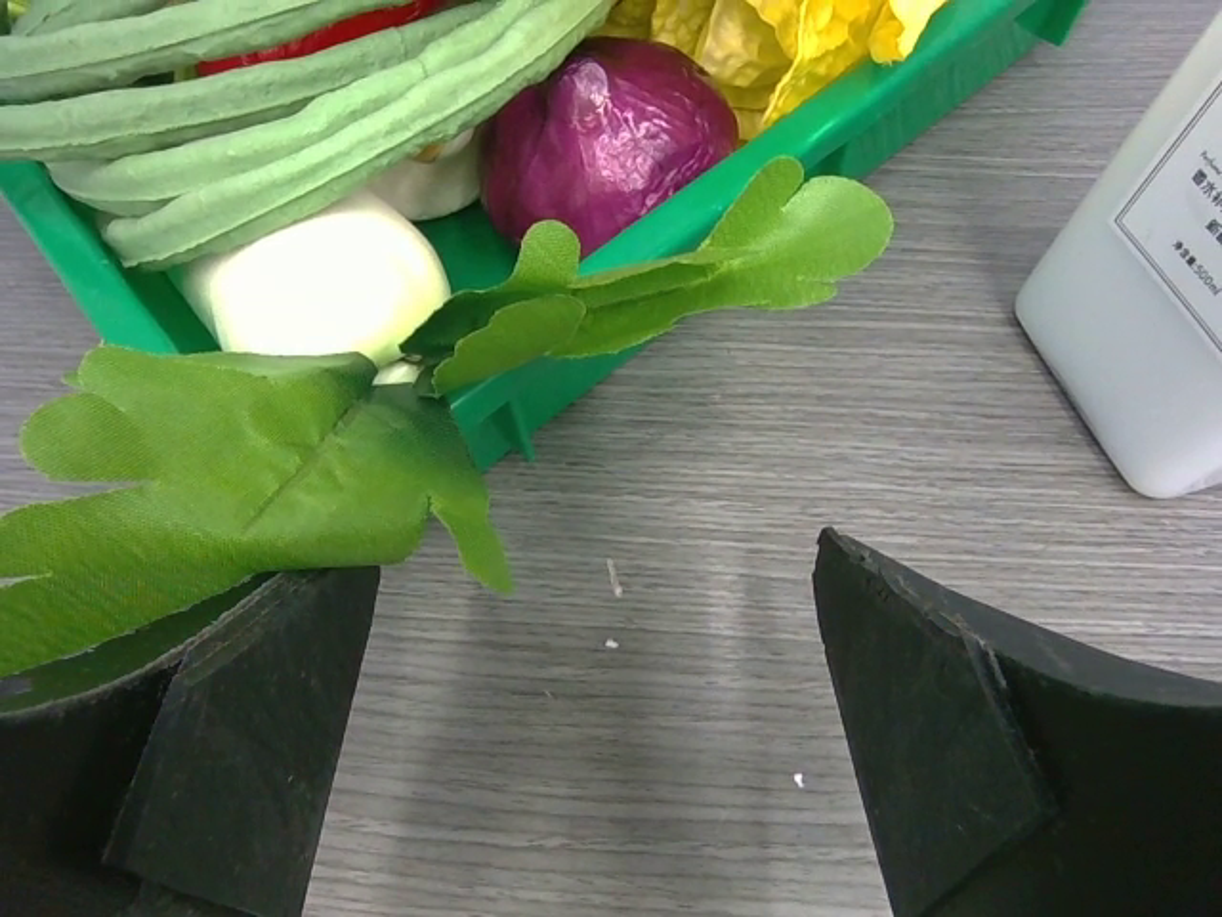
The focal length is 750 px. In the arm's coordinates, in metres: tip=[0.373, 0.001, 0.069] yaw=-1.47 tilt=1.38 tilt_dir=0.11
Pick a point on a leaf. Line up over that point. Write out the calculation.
Leaf: at (270, 463)
Going straight down, the gripper lands at: (608, 628)
Gap right in the picture ≈ -0.045 m
Gap up in the picture ≈ -0.004 m
Picture right, in the arm's axes = (cos(yaw), sin(yaw)) = (cos(-1.47), sin(-1.47)) = (0.101, -0.995)
Picture up, in the arm's axes = (-sin(yaw), cos(yaw)) = (0.995, 0.101)
Move = gap right * picture right + gap up * picture up = -0.045 * (0.101, -0.995) + (-0.004) * (0.995, 0.101) = (-0.009, 0.044) m
Target = tip + move = (0.373, 0.001) + (-0.009, 0.044) = (0.364, 0.045) m
Distance to move = sqrt((-0.009)^2 + 0.044^2) = 0.045 m
Lined up before the move (within 0.02 m)? 0.045 >= 0.02, so no
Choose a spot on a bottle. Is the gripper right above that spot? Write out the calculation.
Bottle: at (1117, 310)
Going straight down, the gripper lands at: (608, 628)
Gap right in the picture ≈ 0.131 m
Gap up in the picture ≈ 0.067 m
Picture right, in the arm's axes = (cos(yaw), sin(yaw)) = (cos(-1.47), sin(-1.47)) = (0.101, -0.995)
Picture up, in the arm's axes = (-sin(yaw), cos(yaw)) = (0.995, 0.101)
Move = gap right * picture right + gap up * picture up = 0.131 * (0.101, -0.995) + 0.067 * (0.995, 0.101) = (0.080, -0.124) m
Target = tip + move = (0.373, 0.001) + (0.080, -0.124) = (0.453, -0.123) m
Distance to move = sqrt(0.080^2 + (-0.124)^2) = 0.148 m
Lined up (within 0.02 m)? 0.148 >= 0.02, so no
